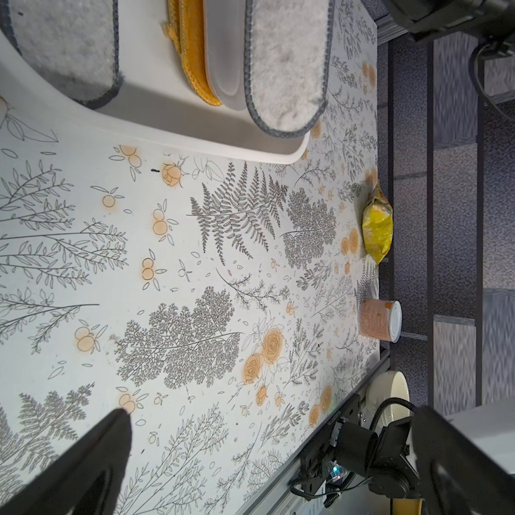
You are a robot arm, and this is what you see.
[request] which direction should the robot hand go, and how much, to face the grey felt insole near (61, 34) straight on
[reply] Left: 11.4 centimeters, up: 11.8 centimeters.
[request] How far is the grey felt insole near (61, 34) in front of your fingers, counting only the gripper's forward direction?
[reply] 13.2 centimeters.
